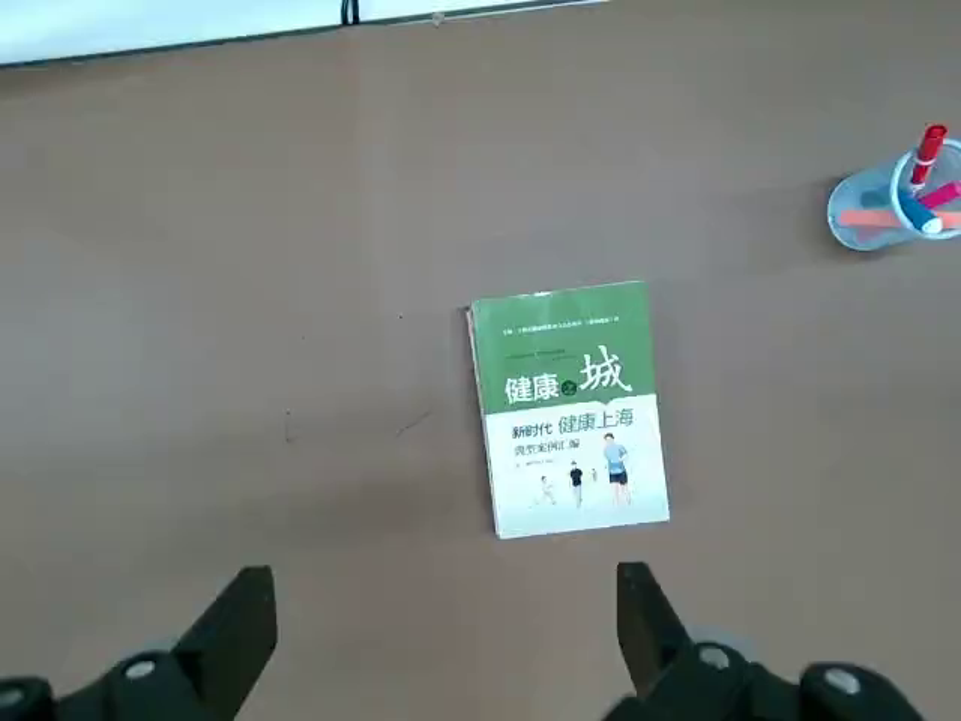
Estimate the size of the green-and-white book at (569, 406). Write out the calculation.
True size ~ 24.3 cm
Opposite edges: (555, 289), (584, 531)
Size in the image = sqrt((584 - 555)**2 + (531 - 289)**2) = 244 px
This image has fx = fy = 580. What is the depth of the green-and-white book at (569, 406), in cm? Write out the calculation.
Depth = focal length * true size / size in the image = 580 * 24.3 / 244 = 57.8 cm
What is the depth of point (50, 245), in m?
0.599
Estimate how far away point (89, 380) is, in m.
0.605
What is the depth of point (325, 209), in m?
0.607
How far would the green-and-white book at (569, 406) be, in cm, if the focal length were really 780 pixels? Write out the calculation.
Depth = focal length * true size / size in the image = 780 * 24.3 / 244 = 77.7 cm
